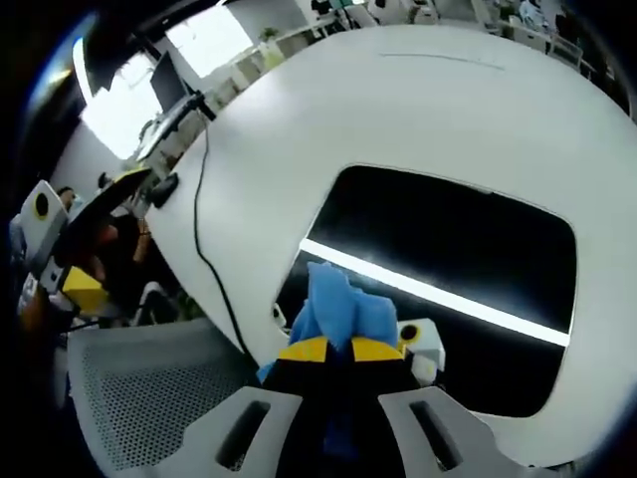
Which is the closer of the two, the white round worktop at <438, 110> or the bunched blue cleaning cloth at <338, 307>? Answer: The bunched blue cleaning cloth sits closer.
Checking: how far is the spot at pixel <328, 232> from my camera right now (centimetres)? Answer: Somewhere near 16.9 cm.
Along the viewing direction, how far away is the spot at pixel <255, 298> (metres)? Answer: Approximately 0.173 m.
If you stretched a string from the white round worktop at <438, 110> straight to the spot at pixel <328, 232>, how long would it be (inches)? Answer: I get 8.0 in.
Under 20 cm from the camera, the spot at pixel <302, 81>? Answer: no
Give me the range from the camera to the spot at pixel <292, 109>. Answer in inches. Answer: Roughly 12.1 in.
